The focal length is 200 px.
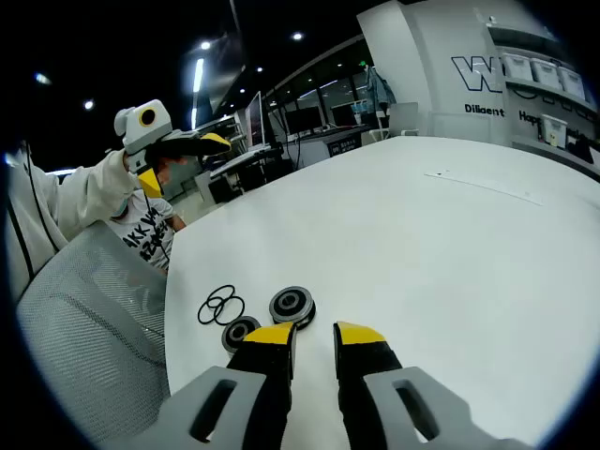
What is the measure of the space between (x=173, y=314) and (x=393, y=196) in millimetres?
410

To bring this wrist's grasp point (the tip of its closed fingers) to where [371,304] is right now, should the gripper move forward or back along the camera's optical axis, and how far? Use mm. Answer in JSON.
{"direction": "forward", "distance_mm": 42}

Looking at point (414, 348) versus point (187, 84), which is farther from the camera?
point (187, 84)

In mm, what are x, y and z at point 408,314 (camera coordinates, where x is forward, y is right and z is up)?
(144, 86, -72)

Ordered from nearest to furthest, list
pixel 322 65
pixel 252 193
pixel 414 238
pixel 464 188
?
pixel 414 238 < pixel 464 188 < pixel 252 193 < pixel 322 65

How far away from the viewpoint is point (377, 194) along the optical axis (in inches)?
14.33

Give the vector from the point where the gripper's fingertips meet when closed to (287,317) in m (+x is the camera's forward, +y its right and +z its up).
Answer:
(0.033, -0.021, -0.013)

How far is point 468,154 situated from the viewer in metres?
0.47

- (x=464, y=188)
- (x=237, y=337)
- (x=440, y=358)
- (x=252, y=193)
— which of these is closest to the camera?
(x=440, y=358)

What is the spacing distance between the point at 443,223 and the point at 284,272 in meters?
0.23

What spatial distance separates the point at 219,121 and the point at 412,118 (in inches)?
189.91

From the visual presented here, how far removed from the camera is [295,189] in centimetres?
52.0

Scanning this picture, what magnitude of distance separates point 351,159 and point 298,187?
0.27 metres

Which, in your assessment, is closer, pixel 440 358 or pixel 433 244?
pixel 440 358

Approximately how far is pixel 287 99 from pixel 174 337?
18.692ft

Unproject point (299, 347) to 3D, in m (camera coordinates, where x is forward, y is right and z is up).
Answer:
(0.148, -0.007, -0.099)

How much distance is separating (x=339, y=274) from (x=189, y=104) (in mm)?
5382

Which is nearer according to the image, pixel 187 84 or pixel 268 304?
pixel 268 304

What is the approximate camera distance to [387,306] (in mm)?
159

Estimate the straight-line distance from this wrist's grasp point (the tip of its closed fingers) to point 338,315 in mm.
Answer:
51

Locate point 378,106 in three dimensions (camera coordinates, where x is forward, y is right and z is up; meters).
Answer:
(2.092, 0.915, 1.610)

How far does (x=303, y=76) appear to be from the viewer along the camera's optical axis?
12.383ft

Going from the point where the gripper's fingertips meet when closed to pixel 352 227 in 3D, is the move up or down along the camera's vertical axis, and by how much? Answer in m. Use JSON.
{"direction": "up", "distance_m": 0.067}

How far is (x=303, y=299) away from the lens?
17.1 cm

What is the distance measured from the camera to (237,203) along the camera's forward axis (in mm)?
575

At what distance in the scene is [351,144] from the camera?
2.29m

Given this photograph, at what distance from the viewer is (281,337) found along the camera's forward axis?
0.09m
